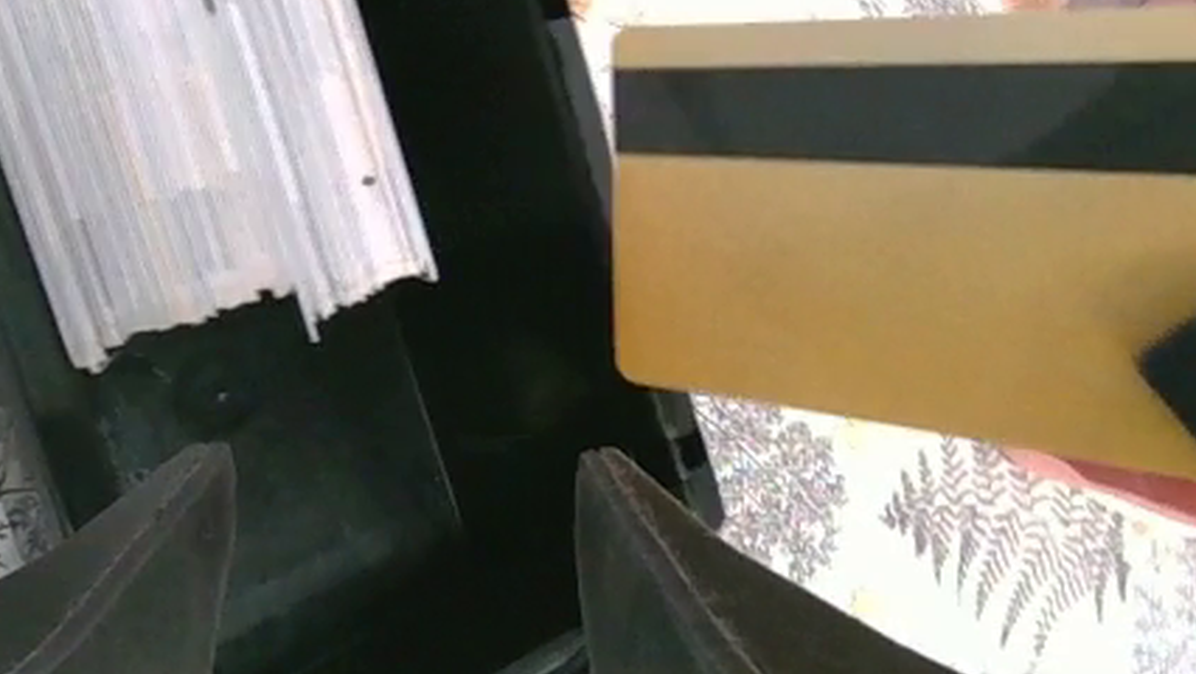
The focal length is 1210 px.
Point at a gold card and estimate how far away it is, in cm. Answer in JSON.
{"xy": [941, 203], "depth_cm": 14.5}
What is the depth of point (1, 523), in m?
0.234
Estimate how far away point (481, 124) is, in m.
0.236
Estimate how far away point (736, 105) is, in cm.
16.0
